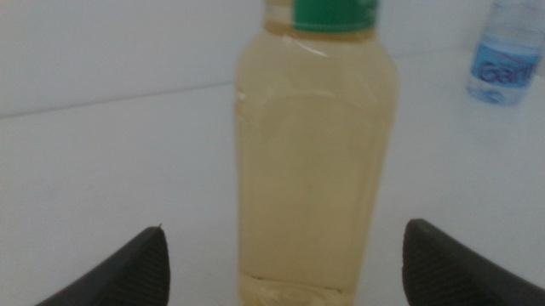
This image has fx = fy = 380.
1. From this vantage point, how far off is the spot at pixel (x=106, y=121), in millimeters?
370mm
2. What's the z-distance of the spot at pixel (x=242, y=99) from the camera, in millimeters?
421mm
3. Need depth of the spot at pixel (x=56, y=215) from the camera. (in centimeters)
26.2cm
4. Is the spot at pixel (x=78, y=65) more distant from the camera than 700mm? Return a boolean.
false
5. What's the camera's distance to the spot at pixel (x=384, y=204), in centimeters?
28.5cm
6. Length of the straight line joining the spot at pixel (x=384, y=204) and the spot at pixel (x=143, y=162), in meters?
0.194m
